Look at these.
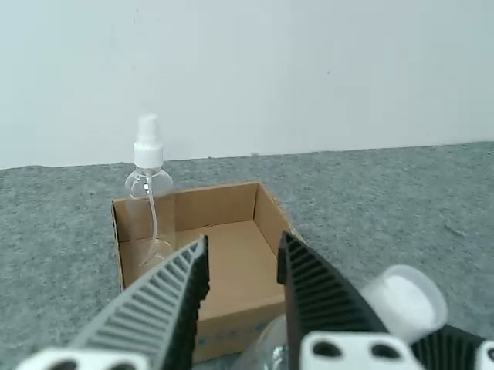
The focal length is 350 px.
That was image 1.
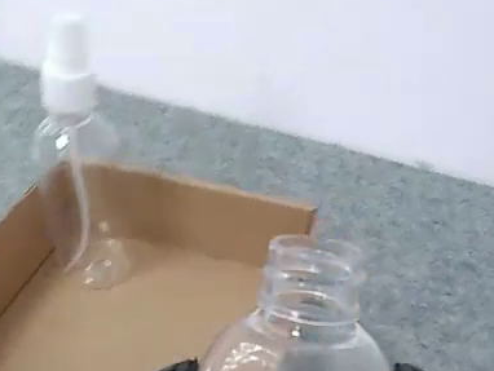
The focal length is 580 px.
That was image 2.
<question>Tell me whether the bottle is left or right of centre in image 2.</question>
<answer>left</answer>
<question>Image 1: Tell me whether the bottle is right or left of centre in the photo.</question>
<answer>left</answer>
